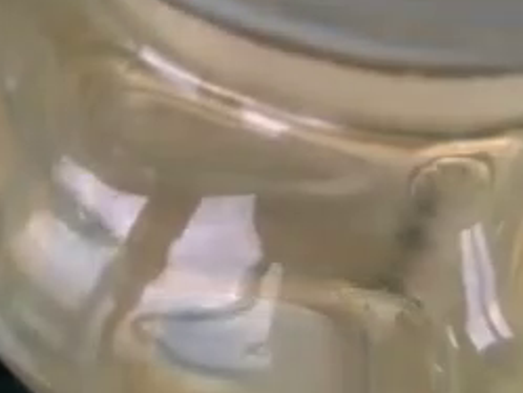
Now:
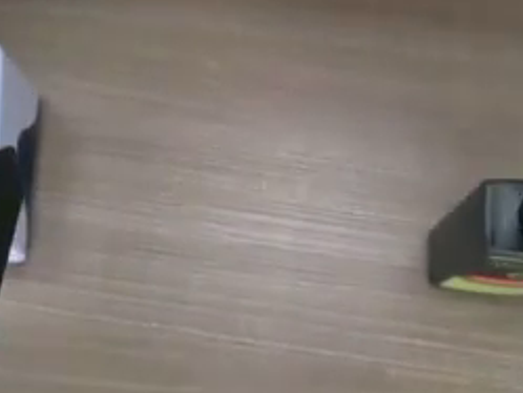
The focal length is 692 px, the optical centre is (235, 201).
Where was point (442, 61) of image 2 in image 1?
out of view
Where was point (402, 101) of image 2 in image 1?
out of view
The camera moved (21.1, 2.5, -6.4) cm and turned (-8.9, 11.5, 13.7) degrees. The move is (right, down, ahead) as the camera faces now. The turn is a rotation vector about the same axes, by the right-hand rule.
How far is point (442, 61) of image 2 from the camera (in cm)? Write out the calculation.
Same point in image 1: out of view, so can't triangulate
Depth by eye ≈ 43.6 cm
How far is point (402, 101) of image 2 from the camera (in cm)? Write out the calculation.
Same point in image 1: out of view, so can't triangulate
Depth by eye ≈ 42.9 cm
